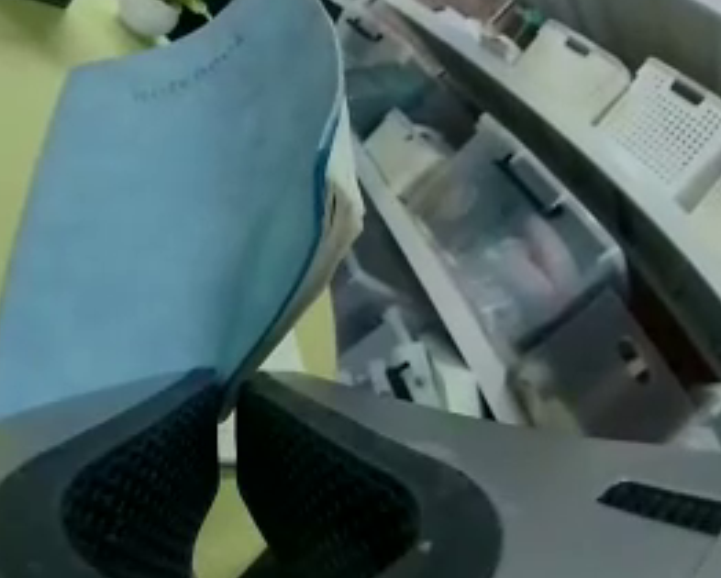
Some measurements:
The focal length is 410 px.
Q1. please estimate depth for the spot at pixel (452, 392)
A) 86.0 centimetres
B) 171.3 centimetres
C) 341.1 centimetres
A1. A)

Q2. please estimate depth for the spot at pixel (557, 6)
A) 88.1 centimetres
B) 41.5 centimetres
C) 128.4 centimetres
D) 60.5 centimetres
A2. C)

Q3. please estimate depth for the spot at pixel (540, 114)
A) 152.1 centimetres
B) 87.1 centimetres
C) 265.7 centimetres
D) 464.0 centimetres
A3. B)

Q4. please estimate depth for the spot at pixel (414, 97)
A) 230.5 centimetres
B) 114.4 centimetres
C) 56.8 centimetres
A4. B)

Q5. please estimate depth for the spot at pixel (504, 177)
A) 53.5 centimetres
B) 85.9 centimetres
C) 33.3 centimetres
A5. B)

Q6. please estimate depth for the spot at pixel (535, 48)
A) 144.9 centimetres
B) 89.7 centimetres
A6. B)

